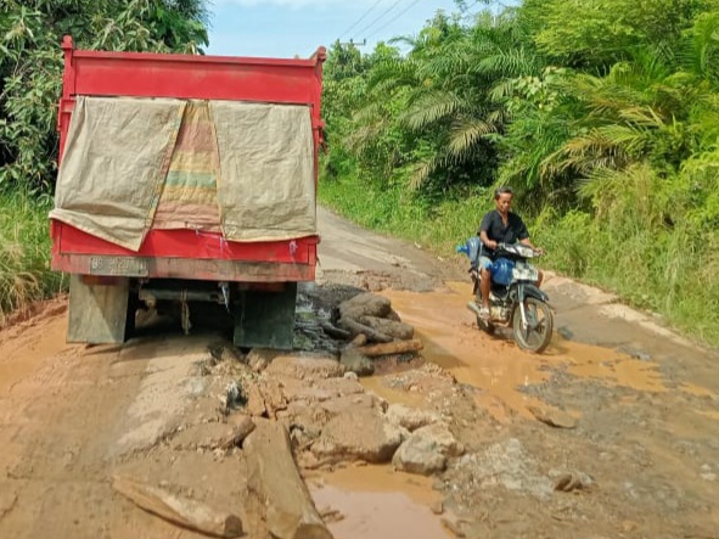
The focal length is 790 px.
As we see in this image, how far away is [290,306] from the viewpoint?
655 cm

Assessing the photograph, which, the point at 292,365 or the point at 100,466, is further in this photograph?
the point at 292,365

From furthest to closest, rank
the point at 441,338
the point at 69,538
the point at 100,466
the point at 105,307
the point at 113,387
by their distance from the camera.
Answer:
the point at 441,338, the point at 105,307, the point at 113,387, the point at 100,466, the point at 69,538

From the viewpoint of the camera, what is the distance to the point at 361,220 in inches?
847

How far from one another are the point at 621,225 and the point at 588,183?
1357 mm

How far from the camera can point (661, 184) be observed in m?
10.6

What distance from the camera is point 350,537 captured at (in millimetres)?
3916

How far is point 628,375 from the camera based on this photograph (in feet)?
23.6

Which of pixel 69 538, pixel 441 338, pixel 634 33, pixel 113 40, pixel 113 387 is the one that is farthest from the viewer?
pixel 634 33

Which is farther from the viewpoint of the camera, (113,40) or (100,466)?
(113,40)

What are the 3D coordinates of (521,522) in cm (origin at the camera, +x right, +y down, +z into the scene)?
(81, 127, 399)

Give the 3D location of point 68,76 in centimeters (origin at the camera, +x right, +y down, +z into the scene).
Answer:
(-220, -147, 583)

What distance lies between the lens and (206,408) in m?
4.78

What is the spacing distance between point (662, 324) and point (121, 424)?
20.3ft

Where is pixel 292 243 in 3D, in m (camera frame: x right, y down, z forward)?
(-0.51, -0.20, 6.01)

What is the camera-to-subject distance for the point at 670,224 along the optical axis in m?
10.4

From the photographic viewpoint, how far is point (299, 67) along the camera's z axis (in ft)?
19.7

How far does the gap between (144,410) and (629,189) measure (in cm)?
798

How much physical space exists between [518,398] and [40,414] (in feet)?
11.8

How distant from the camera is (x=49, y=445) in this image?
4.38 meters

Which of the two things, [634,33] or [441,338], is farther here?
[634,33]

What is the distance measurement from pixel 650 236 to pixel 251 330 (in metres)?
5.90

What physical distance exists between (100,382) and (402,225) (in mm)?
13805
